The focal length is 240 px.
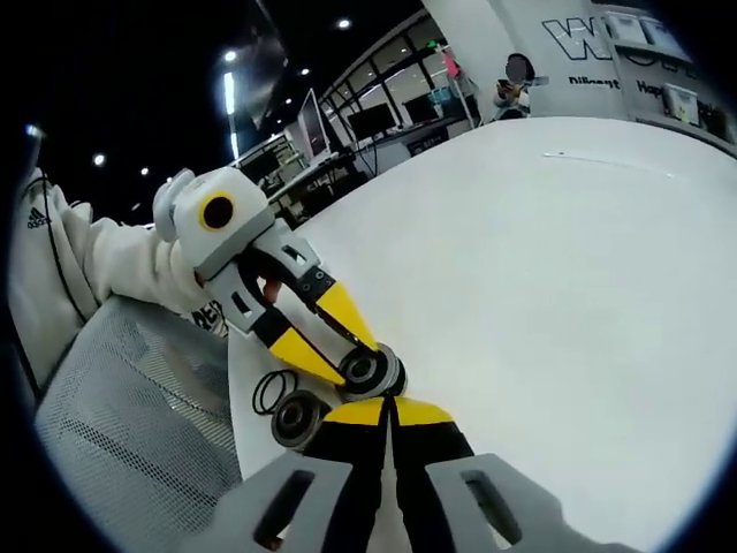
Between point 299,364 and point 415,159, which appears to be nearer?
point 299,364

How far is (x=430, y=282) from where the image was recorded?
201mm

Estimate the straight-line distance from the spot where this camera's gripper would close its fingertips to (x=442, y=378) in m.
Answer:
0.033

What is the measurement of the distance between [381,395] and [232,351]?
23.7cm

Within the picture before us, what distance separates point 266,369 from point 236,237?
134 mm

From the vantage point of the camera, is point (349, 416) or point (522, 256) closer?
point (349, 416)

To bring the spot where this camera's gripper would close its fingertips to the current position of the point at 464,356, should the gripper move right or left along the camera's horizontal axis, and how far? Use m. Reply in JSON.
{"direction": "right", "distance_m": 0.046}

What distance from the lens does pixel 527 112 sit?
123.2 centimetres

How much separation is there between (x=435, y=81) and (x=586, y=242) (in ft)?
12.601

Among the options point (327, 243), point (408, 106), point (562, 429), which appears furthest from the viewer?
point (408, 106)

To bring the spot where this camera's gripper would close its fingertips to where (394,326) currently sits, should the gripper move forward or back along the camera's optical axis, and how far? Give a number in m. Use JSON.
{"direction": "forward", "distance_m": 0.054}

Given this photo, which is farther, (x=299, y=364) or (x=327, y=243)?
(x=327, y=243)

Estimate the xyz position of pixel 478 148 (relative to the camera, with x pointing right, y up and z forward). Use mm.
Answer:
(249, 339, 510)

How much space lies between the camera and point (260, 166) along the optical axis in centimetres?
318.0

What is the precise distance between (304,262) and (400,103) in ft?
14.570

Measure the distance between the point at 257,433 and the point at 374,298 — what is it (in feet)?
0.510

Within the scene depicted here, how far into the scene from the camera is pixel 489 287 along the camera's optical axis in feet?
0.544

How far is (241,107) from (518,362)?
4714 millimetres

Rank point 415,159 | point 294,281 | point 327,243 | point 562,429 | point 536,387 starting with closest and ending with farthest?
1. point 562,429
2. point 536,387
3. point 294,281
4. point 327,243
5. point 415,159

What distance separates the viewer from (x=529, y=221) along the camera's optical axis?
0.201 meters

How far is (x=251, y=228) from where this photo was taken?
0.463ft

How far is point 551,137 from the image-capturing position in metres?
0.391

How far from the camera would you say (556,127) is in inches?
17.89

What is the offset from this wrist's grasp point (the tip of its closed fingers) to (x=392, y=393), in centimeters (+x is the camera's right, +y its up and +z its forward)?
(0.3, 0.1, 0.0)

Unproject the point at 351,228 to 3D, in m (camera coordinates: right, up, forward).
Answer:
(-0.046, 0.089, 0.394)

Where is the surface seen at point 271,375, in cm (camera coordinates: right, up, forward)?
(-9.9, -8.5, 19.7)

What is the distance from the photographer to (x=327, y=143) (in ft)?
2.156
